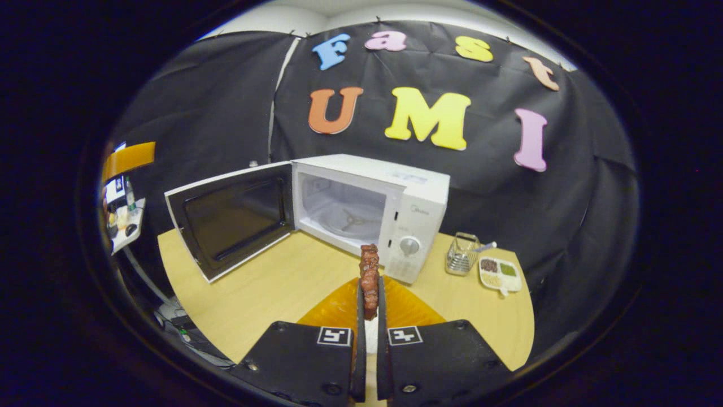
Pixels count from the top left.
> Farther one, the surface at (488, 121) or the surface at (382, 318)? Format: JSON
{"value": "surface at (488, 121)"}
> Am I right that the surface at (413, 138) is closer to the camera than the surface at (257, 276), or not? Format: JSON
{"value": false}
> Depth to the surface at (410, 87), please. (Unit: inches) Format: JSON
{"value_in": 25}
> Tell me if the surface at (423, 211) is nearer to the camera than 20 in. Format: JSON
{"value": true}
> Is the surface at (316, 181) more than 10 in from where the picture was taken? Format: JSON
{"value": true}
> Find the real distance, not the image one, between the surface at (413, 138) and the surface at (423, 211). (Unit: inches) Format: JSON
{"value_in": 22}
